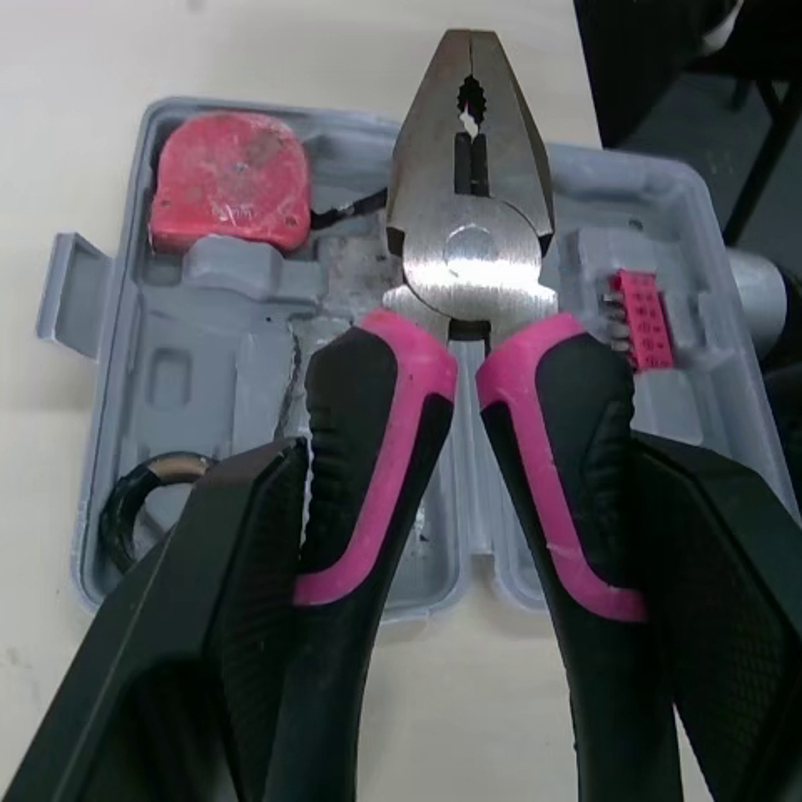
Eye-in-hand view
Exceeds 9 cm in width: the red tape measure at pixel x=223, y=176? no
Depth to the pliers at pixel x=461, y=283, please. (Unit: centimetres) Roughly is fine. Digits only. 10
Estimate the camera's range to the red tape measure at pixel x=223, y=176. (Unit: centimetres) Roughly is fine. Digits only. 25
